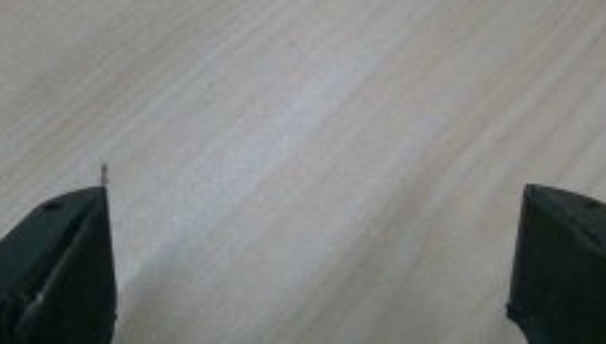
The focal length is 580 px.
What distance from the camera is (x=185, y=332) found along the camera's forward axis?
0.375 feet

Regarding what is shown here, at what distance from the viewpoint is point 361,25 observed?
14.9 cm

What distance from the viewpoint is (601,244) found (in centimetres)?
7.6

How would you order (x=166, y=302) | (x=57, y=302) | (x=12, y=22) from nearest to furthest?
(x=57, y=302) < (x=166, y=302) < (x=12, y=22)

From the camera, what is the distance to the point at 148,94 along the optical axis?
0.440ft

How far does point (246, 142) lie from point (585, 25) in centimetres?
9.6

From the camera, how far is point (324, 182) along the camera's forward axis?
130mm

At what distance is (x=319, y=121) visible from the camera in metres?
0.136

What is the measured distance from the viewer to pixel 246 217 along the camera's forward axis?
0.125 m

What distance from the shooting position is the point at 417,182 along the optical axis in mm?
133

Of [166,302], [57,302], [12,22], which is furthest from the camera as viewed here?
[12,22]

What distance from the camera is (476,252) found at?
0.128m

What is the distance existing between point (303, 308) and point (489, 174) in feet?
0.176

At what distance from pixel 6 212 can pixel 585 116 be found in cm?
13.6

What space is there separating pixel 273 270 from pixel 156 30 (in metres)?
0.066

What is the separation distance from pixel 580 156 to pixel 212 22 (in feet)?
0.310

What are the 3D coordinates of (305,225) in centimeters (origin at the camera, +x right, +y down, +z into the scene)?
(0.0, 1.2, 12.6)

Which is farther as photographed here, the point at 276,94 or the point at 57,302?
the point at 276,94

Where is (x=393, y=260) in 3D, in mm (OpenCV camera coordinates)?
(19, 19, 125)

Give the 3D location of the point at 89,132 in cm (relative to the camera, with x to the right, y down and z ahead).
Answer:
(-4.9, -0.9, 12.9)

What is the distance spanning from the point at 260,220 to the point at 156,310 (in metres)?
0.029

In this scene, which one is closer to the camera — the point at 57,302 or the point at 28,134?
the point at 57,302
